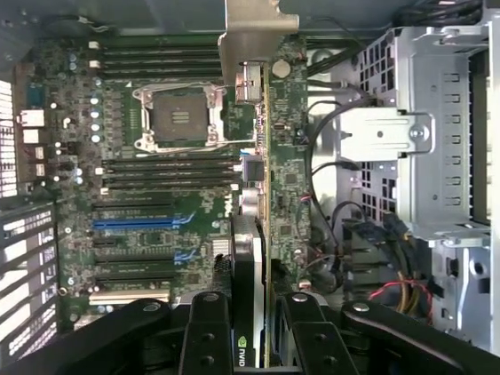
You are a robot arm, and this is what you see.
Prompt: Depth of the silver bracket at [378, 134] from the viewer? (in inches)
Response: 12.5 inches

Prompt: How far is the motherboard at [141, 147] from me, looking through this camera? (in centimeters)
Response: 38.6 centimeters

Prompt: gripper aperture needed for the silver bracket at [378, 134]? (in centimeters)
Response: 4.8 centimeters

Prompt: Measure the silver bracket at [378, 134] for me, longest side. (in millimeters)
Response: 86 millimeters

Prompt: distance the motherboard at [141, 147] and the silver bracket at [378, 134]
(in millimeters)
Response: 244 millimeters

